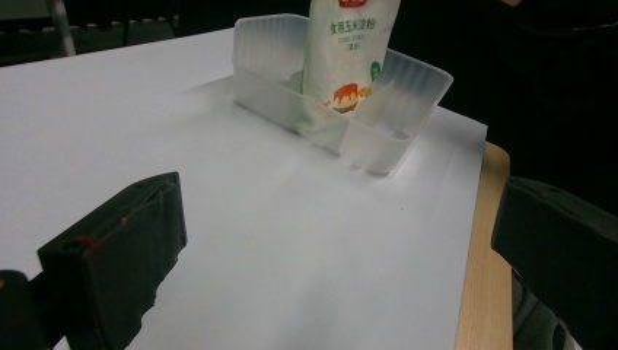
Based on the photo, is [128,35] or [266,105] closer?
[266,105]

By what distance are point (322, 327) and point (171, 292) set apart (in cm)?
9.5

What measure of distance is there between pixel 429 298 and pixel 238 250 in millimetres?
142

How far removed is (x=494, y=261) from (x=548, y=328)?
6.2 centimetres

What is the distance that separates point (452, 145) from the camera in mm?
429

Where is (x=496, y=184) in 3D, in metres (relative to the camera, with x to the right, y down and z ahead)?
(0.237, 0.013, 0.395)

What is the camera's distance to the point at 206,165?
28.8 cm

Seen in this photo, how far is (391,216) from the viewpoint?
28.8cm

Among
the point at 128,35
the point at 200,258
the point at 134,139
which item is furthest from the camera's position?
the point at 128,35

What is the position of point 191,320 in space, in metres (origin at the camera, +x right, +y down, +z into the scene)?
(-0.067, 0.084, 0.181)

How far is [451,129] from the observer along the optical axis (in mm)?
468

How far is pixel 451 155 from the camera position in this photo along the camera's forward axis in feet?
1.331

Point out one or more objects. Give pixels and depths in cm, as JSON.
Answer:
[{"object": "tray", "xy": [413, 91], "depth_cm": 39.1}, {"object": "pouch", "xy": [350, 50], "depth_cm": 32.5}]

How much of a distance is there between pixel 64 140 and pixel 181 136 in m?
0.095

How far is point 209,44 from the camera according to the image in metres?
0.520

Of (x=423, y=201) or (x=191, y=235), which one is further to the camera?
(x=423, y=201)

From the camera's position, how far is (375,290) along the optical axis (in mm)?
223

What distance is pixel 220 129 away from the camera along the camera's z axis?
337 mm
